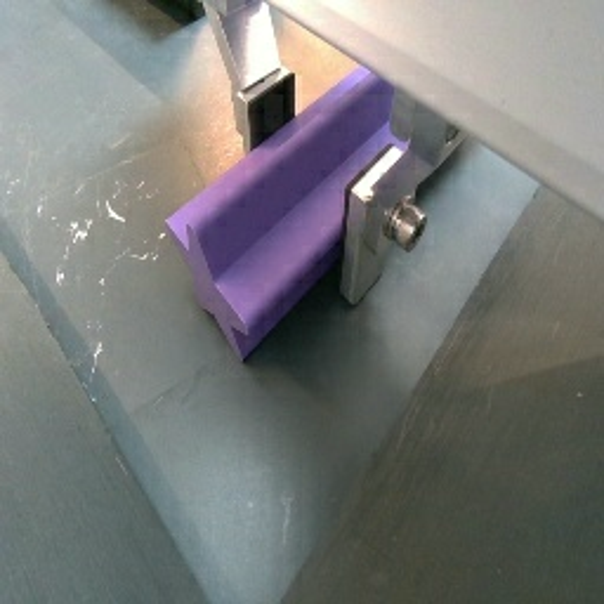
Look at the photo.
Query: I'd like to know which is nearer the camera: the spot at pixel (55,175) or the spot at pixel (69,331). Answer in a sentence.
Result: The spot at pixel (69,331) is the nearer one.
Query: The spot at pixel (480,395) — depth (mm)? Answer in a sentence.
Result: That's 95 mm.
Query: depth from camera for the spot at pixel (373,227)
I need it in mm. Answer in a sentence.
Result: It's 118 mm away.
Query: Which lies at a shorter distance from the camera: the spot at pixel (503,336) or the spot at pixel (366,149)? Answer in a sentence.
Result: The spot at pixel (503,336) is closer to the camera.
